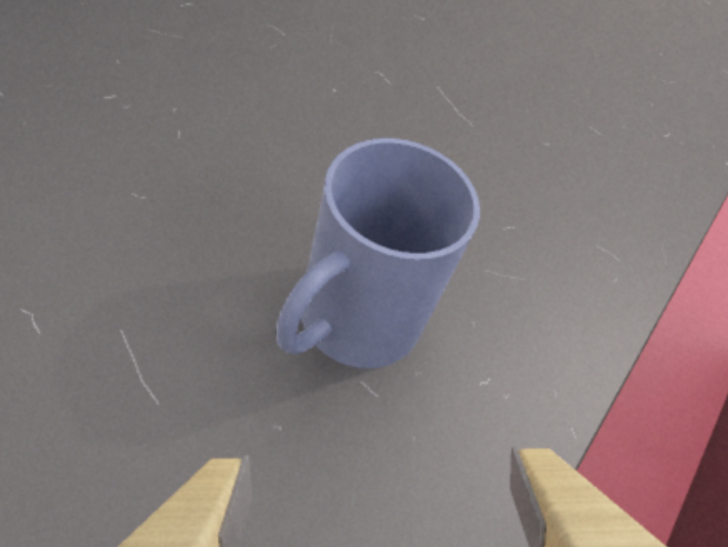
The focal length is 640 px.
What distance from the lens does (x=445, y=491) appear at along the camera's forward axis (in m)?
0.340

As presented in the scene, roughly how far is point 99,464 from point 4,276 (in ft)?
0.413

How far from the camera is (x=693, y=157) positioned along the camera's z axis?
0.550m

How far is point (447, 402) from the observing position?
37.0cm

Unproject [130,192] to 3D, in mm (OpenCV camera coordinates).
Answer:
(-149, -52, 414)

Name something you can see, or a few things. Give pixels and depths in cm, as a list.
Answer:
- mug (375,279): 30.2 cm

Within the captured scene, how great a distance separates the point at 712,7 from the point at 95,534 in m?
0.790

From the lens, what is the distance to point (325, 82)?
51.3 cm

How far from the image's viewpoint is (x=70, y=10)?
504 mm

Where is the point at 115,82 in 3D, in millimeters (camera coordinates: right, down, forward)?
(-179, -138, 468)

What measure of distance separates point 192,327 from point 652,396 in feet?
3.855

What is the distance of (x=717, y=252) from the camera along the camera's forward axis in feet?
5.179

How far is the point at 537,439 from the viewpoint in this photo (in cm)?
36.7

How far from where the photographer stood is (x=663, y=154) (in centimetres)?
54.4
